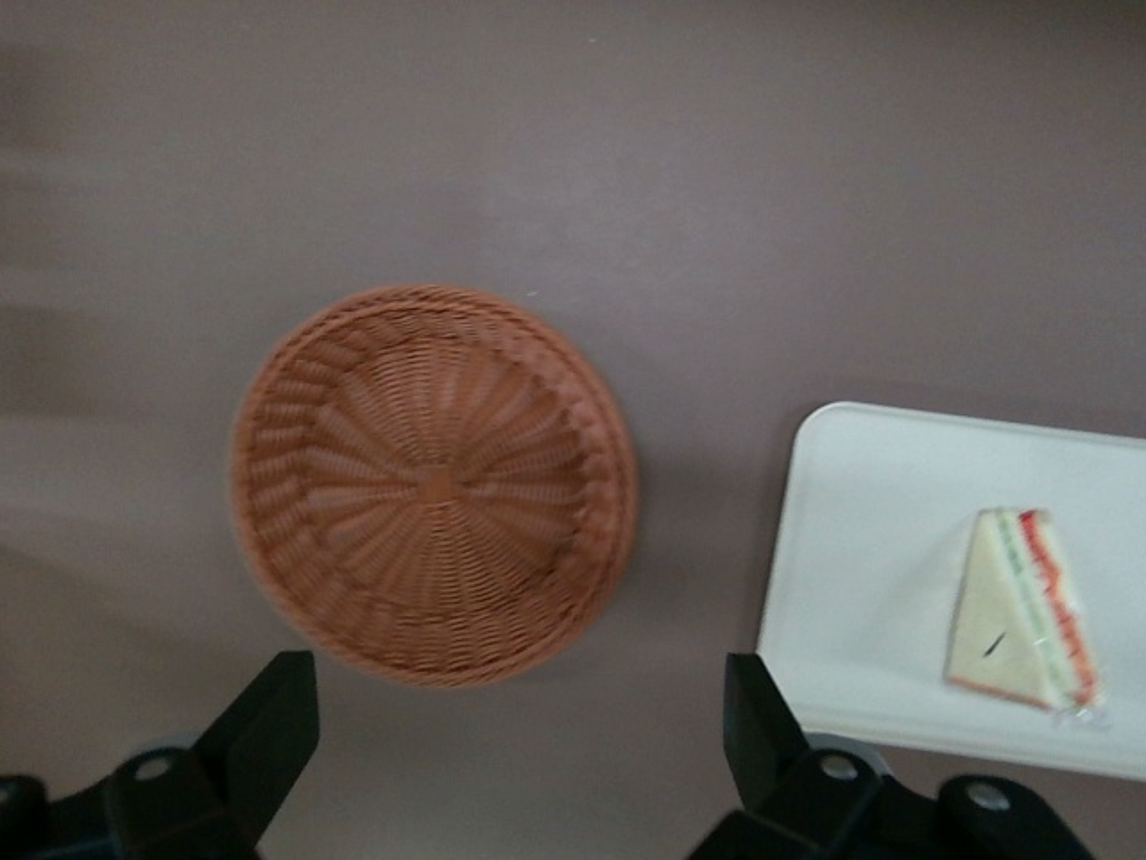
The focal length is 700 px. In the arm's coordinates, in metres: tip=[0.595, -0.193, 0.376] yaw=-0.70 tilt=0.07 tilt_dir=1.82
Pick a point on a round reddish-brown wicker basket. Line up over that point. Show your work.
Round reddish-brown wicker basket: pixel (436, 464)
Where the gripper would land: (586, 451)
Gap right in the image ≈ -0.115 m
Gap up in the image ≈ -0.011 m
Image right, in the arm's axes = (cos(yaw), sin(yaw)) = (cos(-0.70), sin(-0.70)) = (0.765, -0.644)
Image up, in the arm's axes = (-sin(yaw), cos(yaw)) = (0.644, 0.765)
Move = gap right · image right + gap up · image up = -0.115 · (0.765, -0.644) + (-0.011) · (0.644, 0.765) = (-0.095, 0.066) m
New position = tip + move = (0.595, -0.193) + (-0.095, 0.066) = (0.500, -0.127) m
Distance to move = √((-0.095)² + 0.066²) = 0.116 m
Lined up before the move (within 0.02 m)? 0.116 ≥ 0.02, so no
